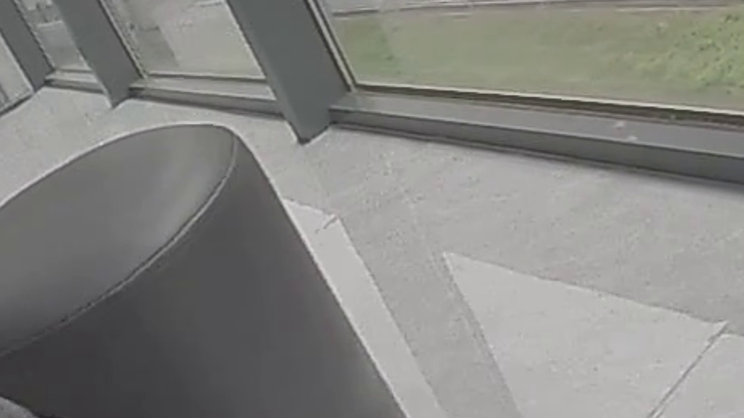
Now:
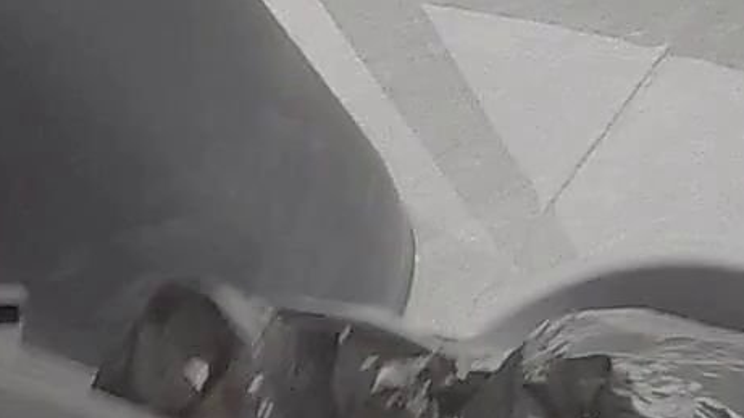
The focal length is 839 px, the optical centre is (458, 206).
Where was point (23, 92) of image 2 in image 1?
[171, 396]
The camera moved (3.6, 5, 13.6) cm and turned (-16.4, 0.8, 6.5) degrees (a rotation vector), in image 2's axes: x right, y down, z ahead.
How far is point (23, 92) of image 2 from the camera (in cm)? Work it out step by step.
Match in image 1: (171, 396)
Lens distortion: too large to triangulate
Depth by eye ~ 39.9 cm
